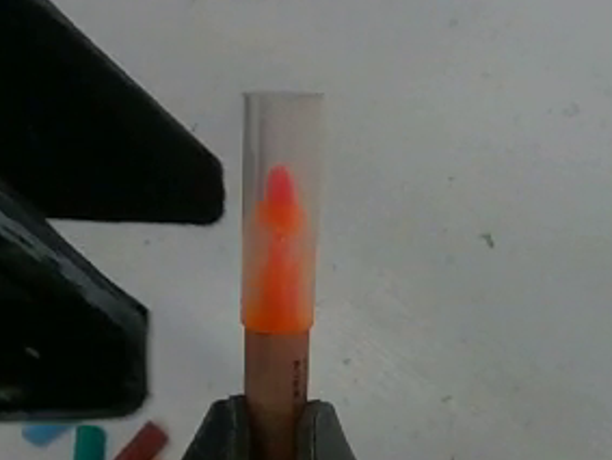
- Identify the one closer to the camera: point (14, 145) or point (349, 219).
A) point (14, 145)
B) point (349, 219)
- A
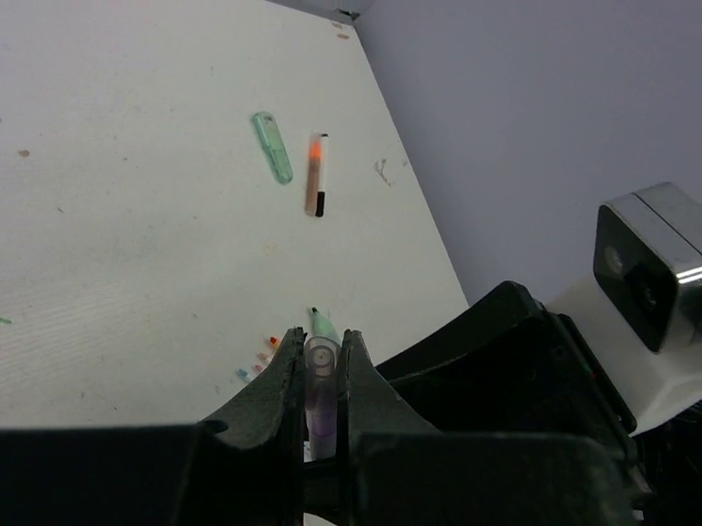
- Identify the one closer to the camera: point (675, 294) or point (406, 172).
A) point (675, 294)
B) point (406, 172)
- A
